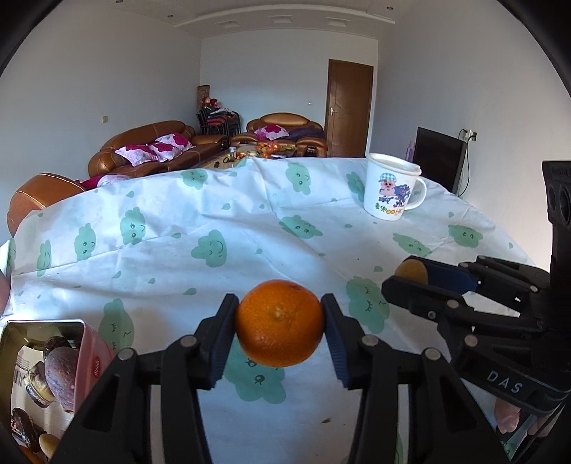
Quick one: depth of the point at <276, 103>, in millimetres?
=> 3552 mm.
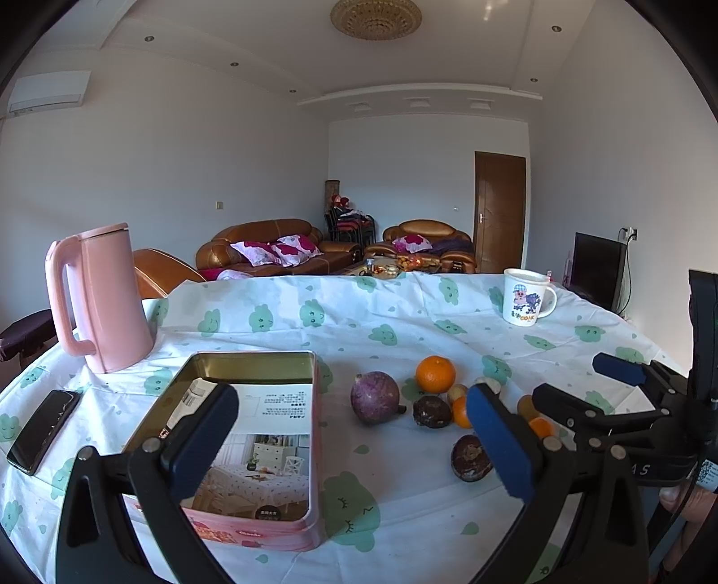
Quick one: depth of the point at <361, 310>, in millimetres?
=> 506 mm.
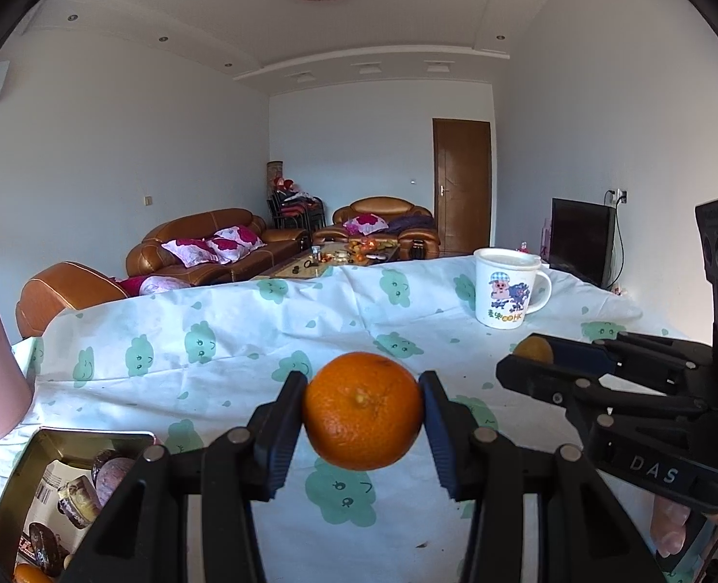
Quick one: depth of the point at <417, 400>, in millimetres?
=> 100 mm.
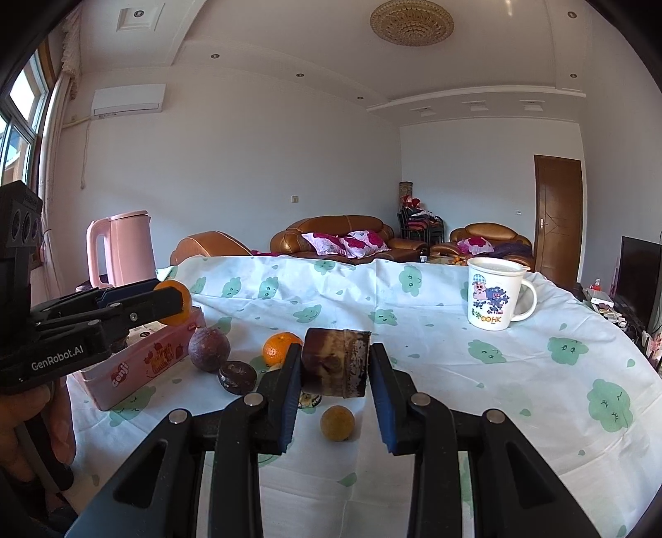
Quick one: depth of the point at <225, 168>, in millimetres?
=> 2357 mm.
